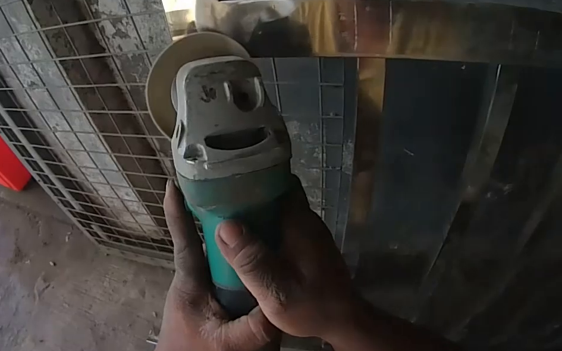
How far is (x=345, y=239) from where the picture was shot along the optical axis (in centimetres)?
44.8

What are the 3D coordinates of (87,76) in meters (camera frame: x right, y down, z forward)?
(-0.347, -0.176, 0.577)

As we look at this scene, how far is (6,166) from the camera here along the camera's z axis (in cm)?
107.9

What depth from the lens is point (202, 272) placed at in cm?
25.6

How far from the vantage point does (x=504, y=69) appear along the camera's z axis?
0.267 meters

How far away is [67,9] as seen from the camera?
491 mm

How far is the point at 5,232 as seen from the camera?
1113mm

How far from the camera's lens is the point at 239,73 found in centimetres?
22.2

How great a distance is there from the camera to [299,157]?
2.391 ft

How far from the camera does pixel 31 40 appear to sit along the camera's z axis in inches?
19.19
